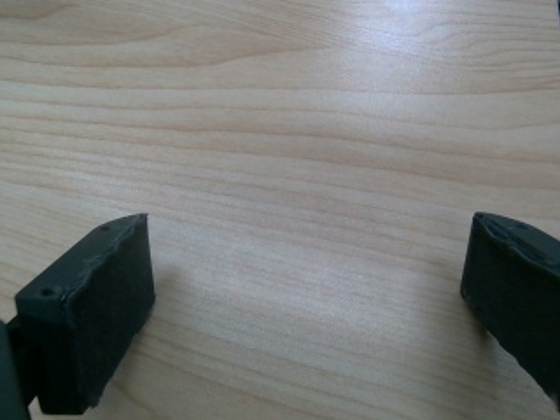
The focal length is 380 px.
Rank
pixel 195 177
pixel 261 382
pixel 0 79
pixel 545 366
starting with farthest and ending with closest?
pixel 0 79 → pixel 195 177 → pixel 261 382 → pixel 545 366

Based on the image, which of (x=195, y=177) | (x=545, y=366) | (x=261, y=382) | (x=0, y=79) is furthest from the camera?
(x=0, y=79)

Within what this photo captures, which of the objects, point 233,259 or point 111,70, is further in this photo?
point 111,70

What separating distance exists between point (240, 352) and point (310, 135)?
7.2 centimetres

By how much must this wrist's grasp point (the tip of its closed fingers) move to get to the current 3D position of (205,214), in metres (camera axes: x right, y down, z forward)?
(-0.030, -0.005, 0.001)

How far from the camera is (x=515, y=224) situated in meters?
0.080

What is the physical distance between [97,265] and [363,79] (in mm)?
113

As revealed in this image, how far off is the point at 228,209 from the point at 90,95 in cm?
7.1

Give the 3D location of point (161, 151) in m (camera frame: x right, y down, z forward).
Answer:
(-0.039, -0.019, 0.124)

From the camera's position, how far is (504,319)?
7.5 centimetres

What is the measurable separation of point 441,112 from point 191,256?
0.319 feet

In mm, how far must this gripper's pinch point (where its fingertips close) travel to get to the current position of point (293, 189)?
14

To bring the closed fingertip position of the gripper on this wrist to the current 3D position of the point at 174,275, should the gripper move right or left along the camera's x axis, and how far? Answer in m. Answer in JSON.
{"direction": "left", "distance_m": 0.037}

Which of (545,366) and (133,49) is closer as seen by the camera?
(545,366)

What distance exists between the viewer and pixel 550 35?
0.501 feet

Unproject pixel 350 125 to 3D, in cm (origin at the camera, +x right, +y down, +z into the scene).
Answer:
(2.4, -2.9, 13.0)

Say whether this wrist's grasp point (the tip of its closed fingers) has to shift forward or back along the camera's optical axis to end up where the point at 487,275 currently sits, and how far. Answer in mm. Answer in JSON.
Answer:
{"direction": "back", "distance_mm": 33}

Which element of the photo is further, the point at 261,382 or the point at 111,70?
the point at 111,70

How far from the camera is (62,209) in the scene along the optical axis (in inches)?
4.49

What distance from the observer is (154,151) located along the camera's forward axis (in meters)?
0.124

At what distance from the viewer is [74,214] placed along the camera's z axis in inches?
4.46

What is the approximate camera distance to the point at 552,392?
2.56 inches

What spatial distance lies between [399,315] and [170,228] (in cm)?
6.8

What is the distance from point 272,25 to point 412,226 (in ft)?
0.329

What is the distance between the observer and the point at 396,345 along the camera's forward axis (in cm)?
9.6

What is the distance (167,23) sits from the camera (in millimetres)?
155

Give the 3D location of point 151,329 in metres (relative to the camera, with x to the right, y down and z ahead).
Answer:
(-0.033, 0.031, 0.097)
